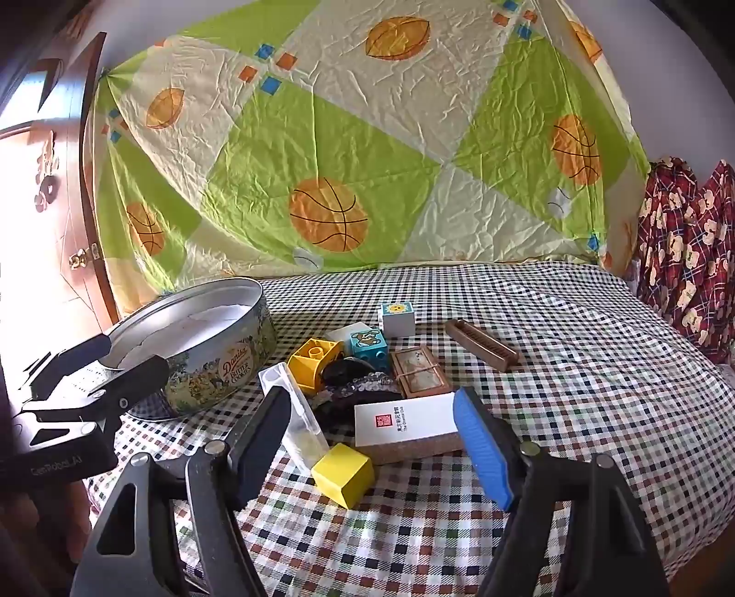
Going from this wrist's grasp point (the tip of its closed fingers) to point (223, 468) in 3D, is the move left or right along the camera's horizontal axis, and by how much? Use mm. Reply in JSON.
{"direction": "left", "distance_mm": 43}

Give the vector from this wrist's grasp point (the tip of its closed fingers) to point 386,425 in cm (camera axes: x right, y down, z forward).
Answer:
(0.9, 3.7, 5.1)

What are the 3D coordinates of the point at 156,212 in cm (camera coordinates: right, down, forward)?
(-55.1, -26.8, 53.5)

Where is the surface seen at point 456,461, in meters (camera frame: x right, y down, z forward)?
(0.060, 0.101, 0.171)

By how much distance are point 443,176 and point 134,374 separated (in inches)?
21.29

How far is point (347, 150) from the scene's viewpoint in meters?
0.468

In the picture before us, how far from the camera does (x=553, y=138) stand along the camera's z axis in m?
0.405

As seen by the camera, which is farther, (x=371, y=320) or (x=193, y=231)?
(x=193, y=231)

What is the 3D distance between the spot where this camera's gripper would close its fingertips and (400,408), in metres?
0.074

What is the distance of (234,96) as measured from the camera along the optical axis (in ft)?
1.352

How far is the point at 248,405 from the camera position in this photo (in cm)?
24.6

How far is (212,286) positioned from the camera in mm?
429

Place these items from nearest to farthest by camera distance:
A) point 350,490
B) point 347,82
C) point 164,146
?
point 350,490, point 347,82, point 164,146

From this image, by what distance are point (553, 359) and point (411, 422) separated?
0.601 ft

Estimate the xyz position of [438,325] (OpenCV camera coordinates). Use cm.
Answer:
(8.6, 1.2, 35.4)

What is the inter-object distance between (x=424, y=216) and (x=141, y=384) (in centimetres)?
52.1

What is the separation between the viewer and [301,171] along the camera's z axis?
0.489 meters

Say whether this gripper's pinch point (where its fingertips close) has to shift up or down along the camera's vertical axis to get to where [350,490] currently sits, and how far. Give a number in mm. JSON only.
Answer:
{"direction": "down", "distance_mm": 66}

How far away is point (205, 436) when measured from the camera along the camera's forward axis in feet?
0.670

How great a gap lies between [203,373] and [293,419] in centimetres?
13.5

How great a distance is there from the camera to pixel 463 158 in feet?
1.497

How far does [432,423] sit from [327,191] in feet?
1.553

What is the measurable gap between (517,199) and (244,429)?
58.5 centimetres

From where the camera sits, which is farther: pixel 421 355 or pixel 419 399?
pixel 421 355

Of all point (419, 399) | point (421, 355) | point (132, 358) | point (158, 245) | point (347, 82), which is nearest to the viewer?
point (419, 399)

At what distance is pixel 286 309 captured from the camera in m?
0.460
